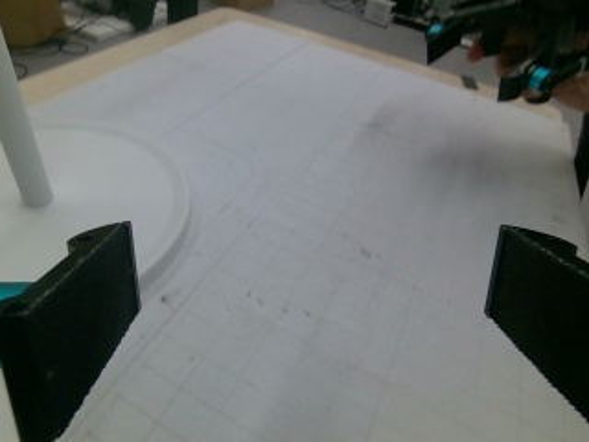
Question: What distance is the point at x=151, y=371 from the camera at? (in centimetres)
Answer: 20.1

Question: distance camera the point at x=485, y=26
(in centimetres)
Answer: 35.9

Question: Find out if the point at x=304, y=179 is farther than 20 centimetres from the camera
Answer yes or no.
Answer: Yes

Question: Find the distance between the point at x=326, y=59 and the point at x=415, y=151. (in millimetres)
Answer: 241

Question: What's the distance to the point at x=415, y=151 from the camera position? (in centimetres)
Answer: 42.2

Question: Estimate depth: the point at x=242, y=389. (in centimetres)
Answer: 20.4

